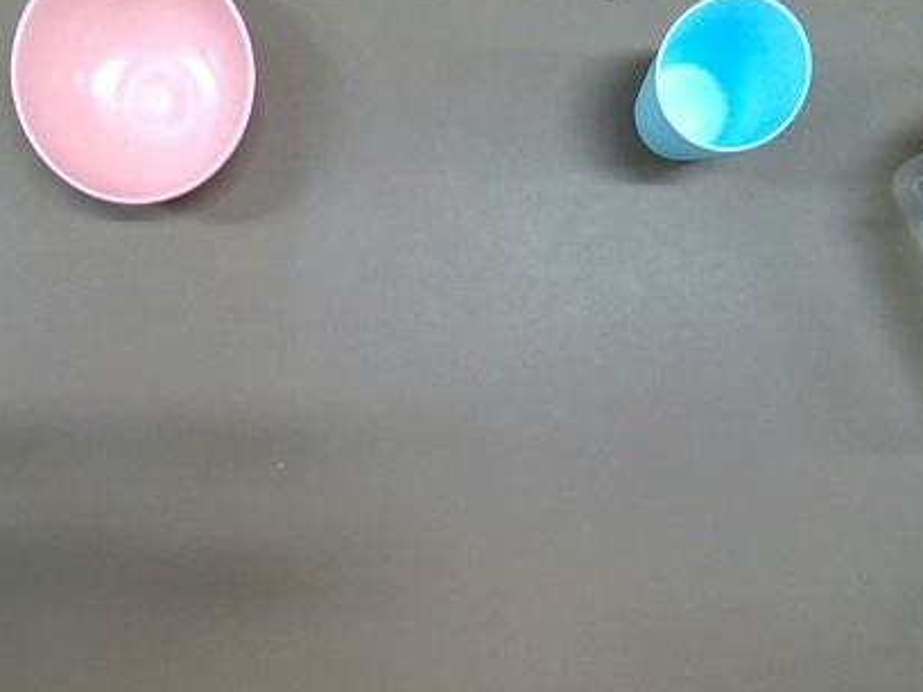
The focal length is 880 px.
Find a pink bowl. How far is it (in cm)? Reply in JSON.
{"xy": [130, 41], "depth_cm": 50.3}
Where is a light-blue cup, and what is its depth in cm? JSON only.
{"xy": [729, 75], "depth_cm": 49.1}
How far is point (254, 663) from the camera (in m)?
0.576
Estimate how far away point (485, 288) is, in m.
0.530
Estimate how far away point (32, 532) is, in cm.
56.9
